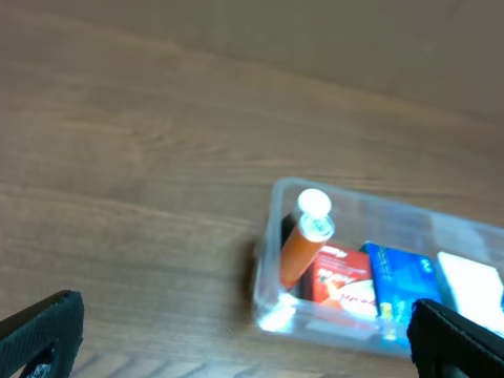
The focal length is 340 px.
[request] can u tell if the white cap at (314, 204) is left or right of gripper
[reply] From what I can see, right.
[request] Advance the TCP 20 inches along its approach direction: would it remain short of the white cap at (314, 204)? True or false?
[reply] False.
